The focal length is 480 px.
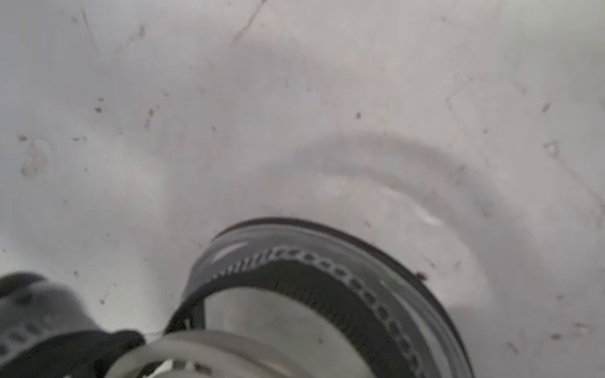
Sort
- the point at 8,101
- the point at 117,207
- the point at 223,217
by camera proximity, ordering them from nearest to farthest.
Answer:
1. the point at 223,217
2. the point at 117,207
3. the point at 8,101

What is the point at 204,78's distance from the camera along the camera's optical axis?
12.2 cm

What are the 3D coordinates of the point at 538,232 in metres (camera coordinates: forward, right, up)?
(0.085, 0.044, -0.008)

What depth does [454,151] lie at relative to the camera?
91 millimetres

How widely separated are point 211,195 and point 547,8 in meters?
0.085

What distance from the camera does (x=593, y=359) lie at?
8.2 cm

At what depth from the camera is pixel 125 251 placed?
0.485 ft

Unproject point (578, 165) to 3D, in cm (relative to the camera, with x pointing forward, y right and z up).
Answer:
(8.0, 4.8, 0.4)

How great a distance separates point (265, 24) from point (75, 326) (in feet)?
0.225

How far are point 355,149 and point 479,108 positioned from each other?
2.7 cm

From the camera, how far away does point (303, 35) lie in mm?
106

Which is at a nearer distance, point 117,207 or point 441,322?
point 441,322

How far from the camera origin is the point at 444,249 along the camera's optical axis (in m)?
0.095

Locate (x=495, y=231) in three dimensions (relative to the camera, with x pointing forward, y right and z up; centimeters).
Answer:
(8.9, 3.7, -0.8)

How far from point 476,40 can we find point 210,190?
0.072 m

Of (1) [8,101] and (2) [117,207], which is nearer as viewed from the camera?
(2) [117,207]

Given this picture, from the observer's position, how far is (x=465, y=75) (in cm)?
8.9

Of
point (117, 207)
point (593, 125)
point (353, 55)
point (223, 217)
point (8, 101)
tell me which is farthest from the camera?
point (8, 101)

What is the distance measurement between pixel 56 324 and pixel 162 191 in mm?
63

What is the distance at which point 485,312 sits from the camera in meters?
0.092

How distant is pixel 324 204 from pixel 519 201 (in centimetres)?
4.2

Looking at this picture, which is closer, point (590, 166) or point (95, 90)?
point (590, 166)

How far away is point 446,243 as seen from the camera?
3.72 inches
